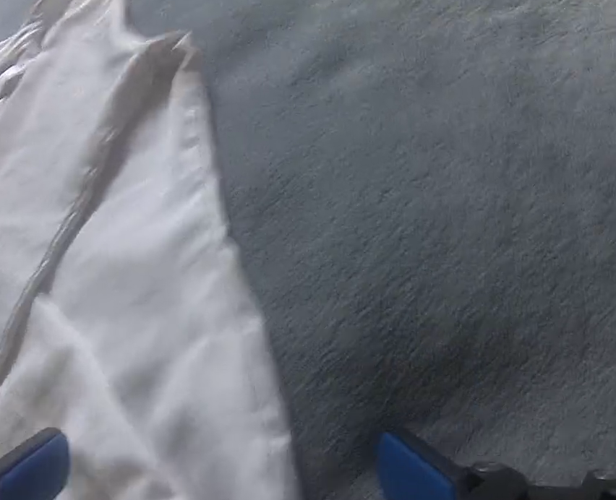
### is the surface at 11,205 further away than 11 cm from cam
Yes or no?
Yes

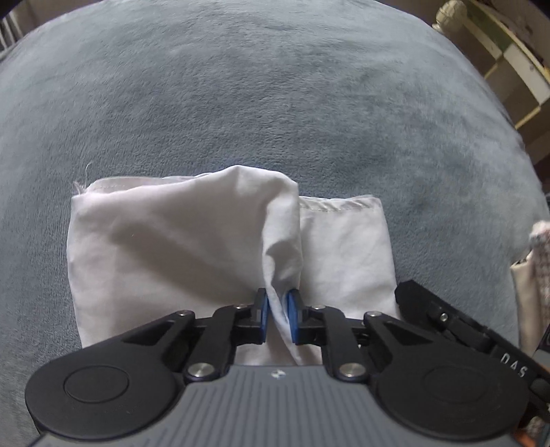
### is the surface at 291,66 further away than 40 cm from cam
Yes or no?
No

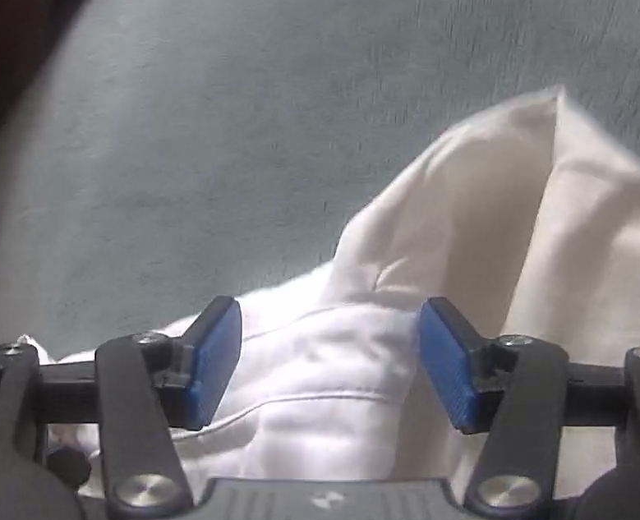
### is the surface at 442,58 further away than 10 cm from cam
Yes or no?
Yes

